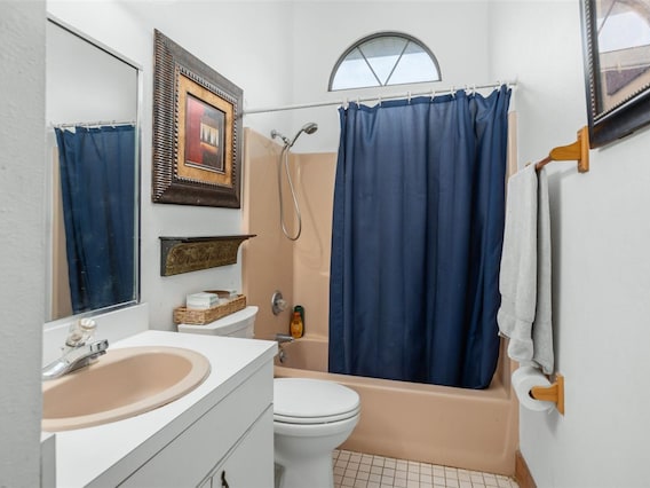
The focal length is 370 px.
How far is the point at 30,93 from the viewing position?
1.10ft

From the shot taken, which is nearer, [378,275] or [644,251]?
[644,251]

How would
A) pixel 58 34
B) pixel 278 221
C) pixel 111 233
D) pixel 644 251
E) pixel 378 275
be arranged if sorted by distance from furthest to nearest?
pixel 278 221 → pixel 378 275 → pixel 111 233 → pixel 58 34 → pixel 644 251

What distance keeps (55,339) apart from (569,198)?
1522 mm

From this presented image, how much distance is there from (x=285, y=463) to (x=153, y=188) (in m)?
1.16

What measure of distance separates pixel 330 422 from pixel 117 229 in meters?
0.99

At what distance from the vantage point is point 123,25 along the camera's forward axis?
1.24 m

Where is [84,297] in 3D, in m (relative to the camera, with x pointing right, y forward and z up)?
(-0.72, 1.12, -0.16)

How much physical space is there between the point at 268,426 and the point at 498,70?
2183 mm

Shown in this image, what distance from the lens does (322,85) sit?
276cm

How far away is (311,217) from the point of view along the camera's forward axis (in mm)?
2694

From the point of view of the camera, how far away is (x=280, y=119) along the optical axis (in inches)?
101

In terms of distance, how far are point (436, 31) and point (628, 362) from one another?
8.07 ft

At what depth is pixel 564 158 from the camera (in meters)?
1.00

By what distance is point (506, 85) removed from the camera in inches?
68.4

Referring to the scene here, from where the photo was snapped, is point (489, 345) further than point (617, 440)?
Yes

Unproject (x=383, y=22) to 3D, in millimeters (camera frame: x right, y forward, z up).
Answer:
(425, 2619, 1590)

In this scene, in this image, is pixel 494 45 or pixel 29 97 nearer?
pixel 29 97

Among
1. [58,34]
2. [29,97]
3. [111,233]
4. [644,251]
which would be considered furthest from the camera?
[111,233]

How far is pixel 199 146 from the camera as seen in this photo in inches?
63.8

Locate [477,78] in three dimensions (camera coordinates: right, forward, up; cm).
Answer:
(103, 243, 111)

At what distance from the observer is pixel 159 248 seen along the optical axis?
55.7 inches

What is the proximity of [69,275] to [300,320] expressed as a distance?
1.73 meters
